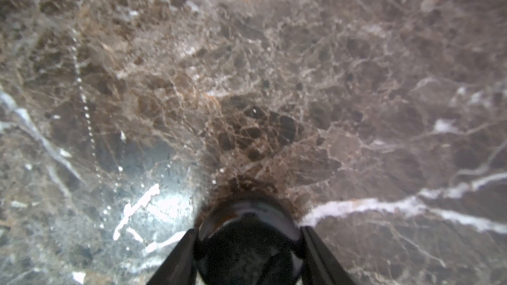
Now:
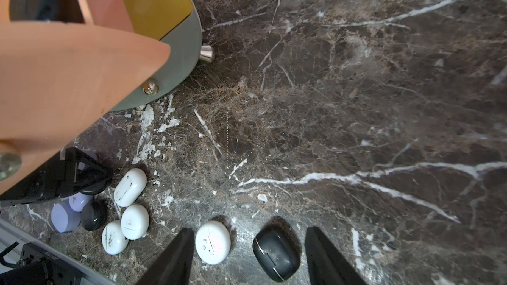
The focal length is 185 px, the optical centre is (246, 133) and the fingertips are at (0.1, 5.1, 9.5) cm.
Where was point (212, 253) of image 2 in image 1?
out of view
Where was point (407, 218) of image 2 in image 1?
[494, 266]
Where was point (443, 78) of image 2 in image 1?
out of view
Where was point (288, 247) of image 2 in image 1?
out of view
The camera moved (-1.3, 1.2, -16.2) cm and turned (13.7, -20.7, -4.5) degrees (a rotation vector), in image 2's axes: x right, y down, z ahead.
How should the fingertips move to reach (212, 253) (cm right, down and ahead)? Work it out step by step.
In image 1: out of view, so can't triangulate
Depth ≈ 23.9 cm
Right of the camera ≈ -4.4 cm
Down from the camera ≈ 14.4 cm
Offset = (right, down, depth) - fingertips = (-4.4, 14.4, 23.9) - (0.1, 5.1, 9.5) = (-4.5, 9.3, 14.4) cm
Would the fingertips close on that exact spot? no
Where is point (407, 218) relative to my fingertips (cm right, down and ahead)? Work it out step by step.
In image 1: (494, 266)
Lens distortion: small
Without the rotation = (494, 266) rotated by (-13.7, 20.7, 4.5) degrees = (1277, 809)
Disparity in x = 1277 - 407 = 870 px
Pixels from centre = 1277 - 246 = 1031 px
Depth = (focal length * move right - pixels from centre * move ahead) / disparity = (185 * (-1.3) - 1031 * (-16.2)) / 870 = (-240.5 - (-16702.2)) / 870 = 16461.7 / 870 = 18.9 cm
Right of the camera ≈ 16.4 cm
Down from the camera ≈ 8.2 cm
Offset = (right, down, depth) - fingertips = (16.4, 8.2, 18.9) - (0.1, 5.1, 9.5) = (16.3, 3.1, 9.4) cm
Would the fingertips close on that exact spot? no
